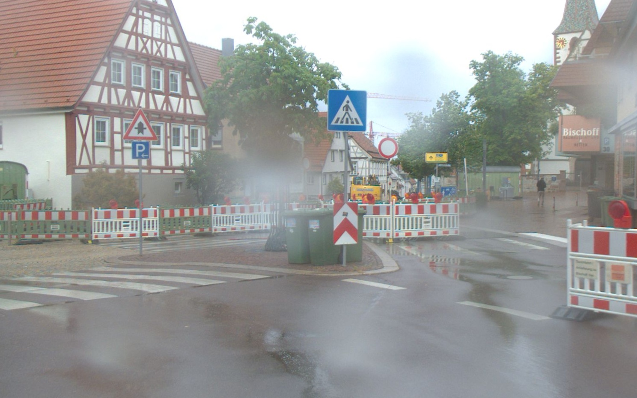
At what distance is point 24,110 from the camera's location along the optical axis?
104 ft

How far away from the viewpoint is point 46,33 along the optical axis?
34956 mm

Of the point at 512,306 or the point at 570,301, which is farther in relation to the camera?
the point at 512,306

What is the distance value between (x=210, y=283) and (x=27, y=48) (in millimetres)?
28028

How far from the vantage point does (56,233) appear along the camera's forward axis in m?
22.6

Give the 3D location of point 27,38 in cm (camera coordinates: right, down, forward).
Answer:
(-1459, -767, 3545)

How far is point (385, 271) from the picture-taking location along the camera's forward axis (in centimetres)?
1278

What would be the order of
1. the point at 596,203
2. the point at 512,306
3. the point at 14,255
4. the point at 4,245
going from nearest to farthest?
1. the point at 512,306
2. the point at 14,255
3. the point at 4,245
4. the point at 596,203

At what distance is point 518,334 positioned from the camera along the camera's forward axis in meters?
7.11

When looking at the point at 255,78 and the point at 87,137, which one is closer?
the point at 255,78

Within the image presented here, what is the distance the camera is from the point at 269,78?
682 inches

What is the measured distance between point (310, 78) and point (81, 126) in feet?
59.0

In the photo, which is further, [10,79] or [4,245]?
[10,79]

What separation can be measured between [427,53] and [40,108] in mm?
23390

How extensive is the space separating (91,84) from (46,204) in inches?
248

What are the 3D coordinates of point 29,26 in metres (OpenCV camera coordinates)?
(-14.69, -8.35, 35.93)

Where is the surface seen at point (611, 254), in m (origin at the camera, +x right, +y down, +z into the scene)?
(3.27, 0.59, 7.57)

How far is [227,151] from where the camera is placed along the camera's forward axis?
41.6 metres

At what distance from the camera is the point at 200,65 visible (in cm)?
4429

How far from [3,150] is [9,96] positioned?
2.47 meters

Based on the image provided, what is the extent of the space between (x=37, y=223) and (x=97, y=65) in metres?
11.2

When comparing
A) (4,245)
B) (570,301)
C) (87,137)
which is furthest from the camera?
(87,137)

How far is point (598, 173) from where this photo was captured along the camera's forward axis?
37.6 metres
